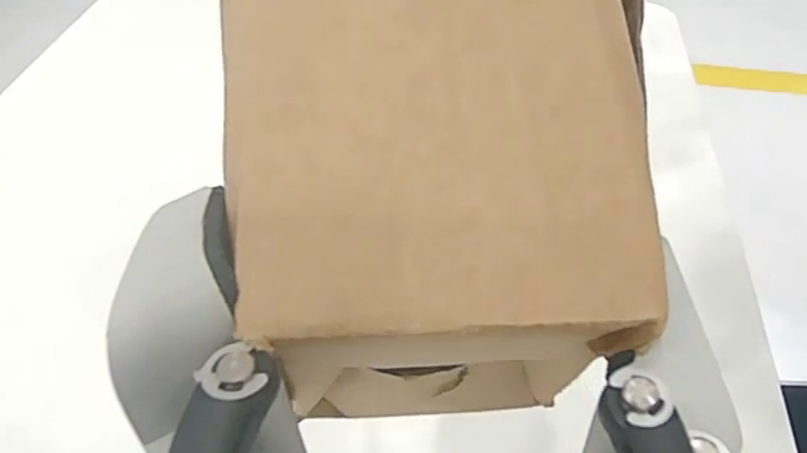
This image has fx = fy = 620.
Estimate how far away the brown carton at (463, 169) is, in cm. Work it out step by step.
Real size ~ 7.1 cm
Edges: (226, 183), (645, 159)
Size in pixels = sqrt((645 - 226)**2 + (183 - 159)**2) = 420 px
Distance from the camera = focal length * real size / size in pixels = 620 * 7.1 / 420 = 10.5 cm
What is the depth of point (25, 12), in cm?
180.6
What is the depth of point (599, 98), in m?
0.109
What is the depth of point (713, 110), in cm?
154.2
